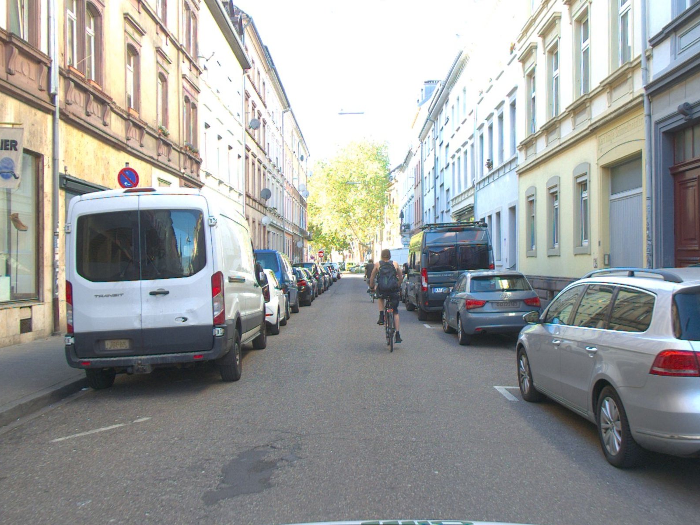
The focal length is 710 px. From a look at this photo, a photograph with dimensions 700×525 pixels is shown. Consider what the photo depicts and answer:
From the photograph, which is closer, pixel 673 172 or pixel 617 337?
pixel 617 337

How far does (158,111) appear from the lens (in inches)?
872

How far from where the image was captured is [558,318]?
7.53 m

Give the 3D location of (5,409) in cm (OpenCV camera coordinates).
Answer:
(-373, 152, 783)

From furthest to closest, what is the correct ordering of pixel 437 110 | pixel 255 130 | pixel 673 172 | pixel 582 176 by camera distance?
pixel 437 110, pixel 255 130, pixel 582 176, pixel 673 172

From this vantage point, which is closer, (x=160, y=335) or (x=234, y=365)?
(x=160, y=335)

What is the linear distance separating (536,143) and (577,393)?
17.0 m

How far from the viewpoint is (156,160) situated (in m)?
21.3

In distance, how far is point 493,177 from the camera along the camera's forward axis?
2946cm

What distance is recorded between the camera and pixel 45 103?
45.3ft

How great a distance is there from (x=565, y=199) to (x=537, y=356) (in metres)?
12.3

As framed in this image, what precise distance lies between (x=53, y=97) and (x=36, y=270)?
3.31 meters

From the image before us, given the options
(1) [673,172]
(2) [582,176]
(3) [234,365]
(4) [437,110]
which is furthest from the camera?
(4) [437,110]

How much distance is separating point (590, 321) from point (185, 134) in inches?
862

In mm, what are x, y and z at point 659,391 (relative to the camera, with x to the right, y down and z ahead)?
(2194, 874, 4926)

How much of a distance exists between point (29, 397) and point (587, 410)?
6.38 metres

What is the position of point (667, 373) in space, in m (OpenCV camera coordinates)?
(2.19, 0.73, 4.79)

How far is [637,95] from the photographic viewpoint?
14.2 metres

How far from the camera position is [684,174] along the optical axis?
42.0ft

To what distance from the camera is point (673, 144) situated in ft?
42.7

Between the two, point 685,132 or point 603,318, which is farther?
point 685,132

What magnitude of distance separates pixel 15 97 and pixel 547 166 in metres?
14.6

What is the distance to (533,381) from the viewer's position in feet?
26.5
